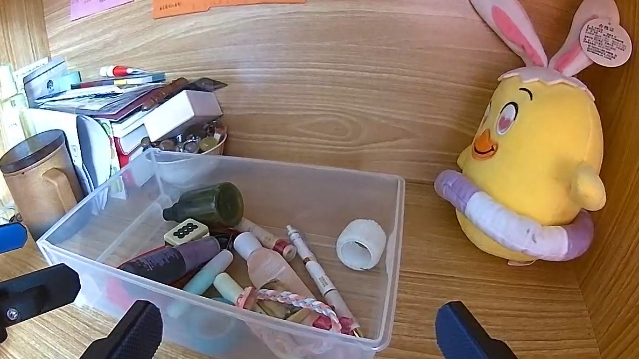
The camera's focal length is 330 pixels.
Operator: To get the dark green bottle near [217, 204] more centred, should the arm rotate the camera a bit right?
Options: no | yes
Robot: no
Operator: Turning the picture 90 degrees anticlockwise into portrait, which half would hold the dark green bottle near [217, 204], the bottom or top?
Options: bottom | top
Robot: bottom
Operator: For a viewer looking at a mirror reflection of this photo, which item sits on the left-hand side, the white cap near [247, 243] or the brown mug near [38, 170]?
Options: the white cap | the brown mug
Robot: the white cap
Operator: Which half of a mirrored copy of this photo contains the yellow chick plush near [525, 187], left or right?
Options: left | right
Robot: left
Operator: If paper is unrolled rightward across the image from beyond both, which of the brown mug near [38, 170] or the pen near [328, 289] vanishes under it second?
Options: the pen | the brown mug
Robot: the pen
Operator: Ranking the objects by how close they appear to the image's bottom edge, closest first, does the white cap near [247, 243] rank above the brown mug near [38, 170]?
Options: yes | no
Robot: yes
